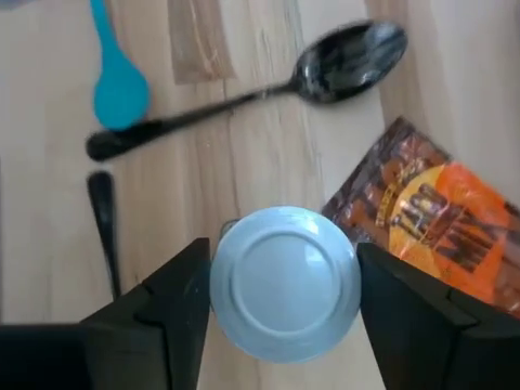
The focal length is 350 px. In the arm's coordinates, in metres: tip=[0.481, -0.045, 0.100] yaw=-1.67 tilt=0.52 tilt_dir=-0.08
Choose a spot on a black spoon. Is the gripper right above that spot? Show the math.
Black spoon: pixel (264, 92)
Going straight down, the gripper lands at: (287, 257)
Error right in the image ≈ -0.005 m
Error up in the image ≈ 0.105 m
Image right, in the arm's axes = (cos(yaw), sin(yaw)) = (cos(-1.67), sin(-1.67)) = (-0.099, -0.995)
Image up, in the arm's axes = (-sin(yaw), cos(yaw)) = (0.995, -0.099)
Move = error right * image right + error up * image up = -0.005 * (-0.099, -0.995) + 0.105 * (0.995, -0.099) = (0.105, -0.005) m
Goal = tip + move = (0.481, -0.045) + (0.105, -0.005) = (0.586, -0.050) m
Length of the move = sqrt(0.105^2 + (-0.005)^2) = 0.105 m
Lined up (within 0.02 m)? 0.105 >= 0.02, so no
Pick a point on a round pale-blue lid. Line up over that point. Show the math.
Round pale-blue lid: pixel (283, 284)
Going straight down, the gripper lands at: (287, 257)
Error right in the image ≈ -0.002 m
Error up in the image ≈ -0.007 m
Image right, in the arm's axes = (cos(yaw), sin(yaw)) = (cos(-1.67), sin(-1.67)) = (-0.099, -0.995)
Image up, in the arm's axes = (-sin(yaw), cos(yaw)) = (0.995, -0.099)
Move = error right * image right + error up * image up = -0.002 * (-0.099, -0.995) + (-0.007) * (0.995, -0.099) = (-0.007, 0.003) m
Goal = tip + move = (0.481, -0.045) + (-0.007, 0.003) = (0.474, -0.042) m
Length of the move = sqrt((-0.007)^2 + 0.003^2) = 0.008 m
Lined up before moving (within 0.02 m)? 0.008 < 0.02, so yes
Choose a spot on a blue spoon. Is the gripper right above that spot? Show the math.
Blue spoon: pixel (118, 80)
Going straight down, the gripper lands at: (287, 257)
Error right in the image ≈ -0.099 m
Error up in the image ≈ 0.111 m
Image right, in the arm's axes = (cos(yaw), sin(yaw)) = (cos(-1.67), sin(-1.67)) = (-0.099, -0.995)
Image up, in the arm's axes = (-sin(yaw), cos(yaw)) = (0.995, -0.099)
Move = error right * image right + error up * image up = -0.099 * (-0.099, -0.995) + 0.111 * (0.995, -0.099) = (0.120, 0.088) m
Goal = tip + move = (0.481, -0.045) + (0.120, 0.088) = (0.601, 0.043) m
Length of the move = sqrt(0.120^2 + 0.088^2) = 0.149 m
Lined up (within 0.02 m)? 0.149 >= 0.02, so no
